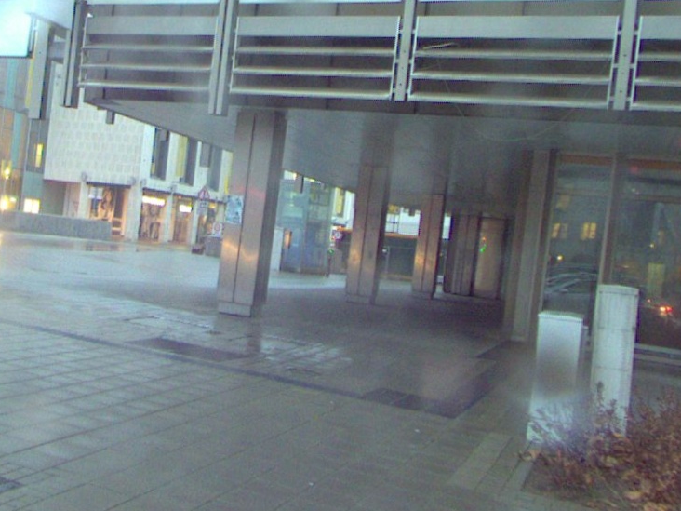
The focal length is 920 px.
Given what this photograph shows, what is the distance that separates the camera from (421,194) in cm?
3073

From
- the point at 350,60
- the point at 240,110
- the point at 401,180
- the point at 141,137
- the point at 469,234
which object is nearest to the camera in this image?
the point at 350,60

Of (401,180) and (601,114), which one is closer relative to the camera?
(601,114)

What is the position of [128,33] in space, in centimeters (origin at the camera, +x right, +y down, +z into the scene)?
(-308, -315, 1318)

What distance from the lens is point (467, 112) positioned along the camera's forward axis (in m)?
13.0

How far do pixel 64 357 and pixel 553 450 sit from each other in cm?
427

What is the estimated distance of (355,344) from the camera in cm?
1269

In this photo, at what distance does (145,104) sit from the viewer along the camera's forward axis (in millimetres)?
14646

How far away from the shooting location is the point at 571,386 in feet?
26.4

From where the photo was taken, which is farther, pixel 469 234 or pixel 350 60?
pixel 469 234

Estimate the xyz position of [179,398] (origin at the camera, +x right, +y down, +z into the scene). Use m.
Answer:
(-1.31, 1.12, 7.39)

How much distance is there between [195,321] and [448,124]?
15.0 feet

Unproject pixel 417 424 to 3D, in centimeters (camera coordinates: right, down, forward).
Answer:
(59, 133, 790)

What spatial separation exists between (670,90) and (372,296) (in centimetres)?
1001

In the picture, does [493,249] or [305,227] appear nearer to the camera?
[493,249]

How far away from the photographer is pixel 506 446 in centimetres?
771

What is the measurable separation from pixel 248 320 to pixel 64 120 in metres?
66.7

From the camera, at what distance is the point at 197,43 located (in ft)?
46.0

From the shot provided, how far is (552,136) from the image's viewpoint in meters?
14.3

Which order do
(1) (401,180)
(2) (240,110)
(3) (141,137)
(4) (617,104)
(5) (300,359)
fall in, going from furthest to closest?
(3) (141,137) > (1) (401,180) > (2) (240,110) > (4) (617,104) > (5) (300,359)

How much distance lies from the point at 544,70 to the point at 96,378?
7.67m

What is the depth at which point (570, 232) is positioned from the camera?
21.8 meters

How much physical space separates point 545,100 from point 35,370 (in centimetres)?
705
